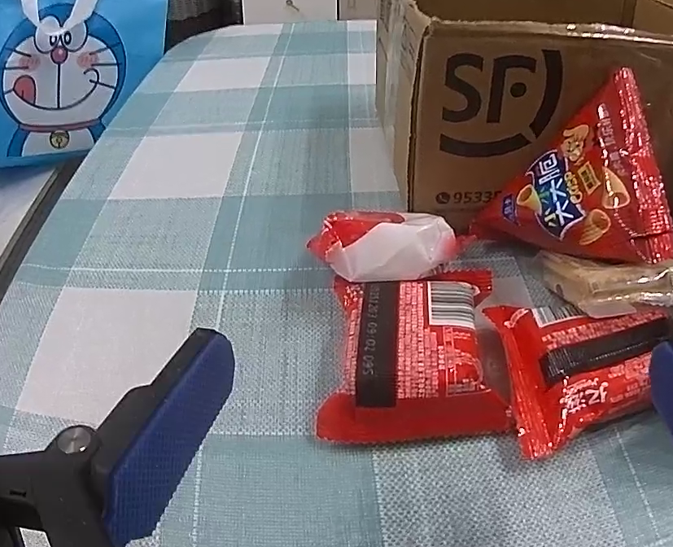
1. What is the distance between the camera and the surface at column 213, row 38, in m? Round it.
0.58 m
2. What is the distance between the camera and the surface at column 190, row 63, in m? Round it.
0.52 m
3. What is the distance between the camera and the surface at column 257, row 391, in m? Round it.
0.22 m
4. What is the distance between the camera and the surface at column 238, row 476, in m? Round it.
0.19 m
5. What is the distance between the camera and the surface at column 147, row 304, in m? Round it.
0.26 m
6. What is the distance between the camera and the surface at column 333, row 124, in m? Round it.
0.40 m
